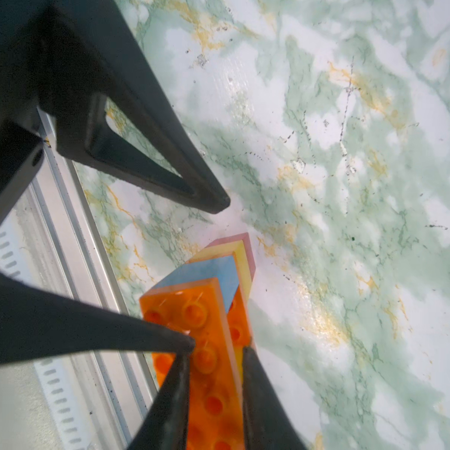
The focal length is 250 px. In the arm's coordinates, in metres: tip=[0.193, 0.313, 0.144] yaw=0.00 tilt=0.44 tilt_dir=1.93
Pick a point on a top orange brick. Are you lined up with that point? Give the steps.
Top orange brick: pixel (192, 308)
Where the gripper would land: (221, 365)
Gap right in the image ≈ -0.011 m
Gap up in the image ≈ 0.020 m
Image right, in the arm's axes = (cos(yaw), sin(yaw)) = (cos(0.00), sin(0.00)) = (1.000, 0.000)
Image up, in the arm's axes = (-sin(yaw), cos(yaw)) = (0.000, 1.000)
Move = gap right × image right + gap up × image up = -0.011 × (1.000, 0.000) + 0.020 × (0.000, 1.000) = (-0.011, 0.020) m
New position = tip + move = (0.193, 0.313) + (-0.011, 0.020) = (0.182, 0.333) m
Distance to move = √((-0.011)² + 0.020²) = 0.023 m
Lined up (within 0.02 m)? 0.023 ≥ 0.02, so no
